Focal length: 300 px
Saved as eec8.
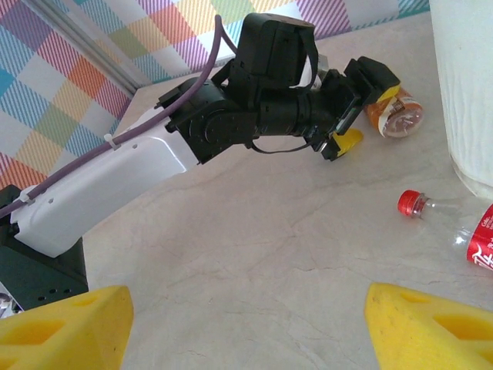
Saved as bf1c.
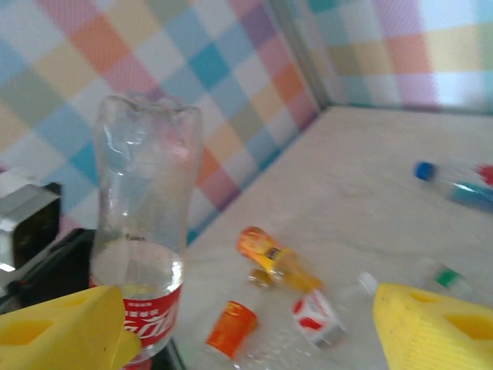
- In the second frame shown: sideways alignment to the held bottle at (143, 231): left: 6.3cm
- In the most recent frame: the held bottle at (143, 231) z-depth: 18.5cm
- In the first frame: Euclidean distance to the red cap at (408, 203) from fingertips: 31.8cm
